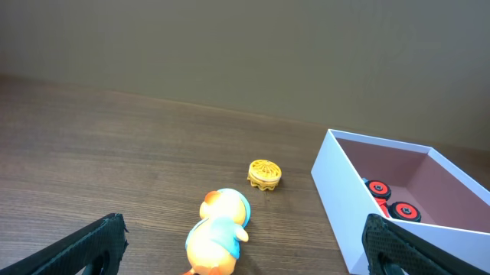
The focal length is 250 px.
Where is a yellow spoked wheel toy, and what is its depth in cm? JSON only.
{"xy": [264, 170], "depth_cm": 38.6}
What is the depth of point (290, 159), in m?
0.475
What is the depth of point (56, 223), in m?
0.268
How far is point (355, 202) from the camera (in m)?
0.289
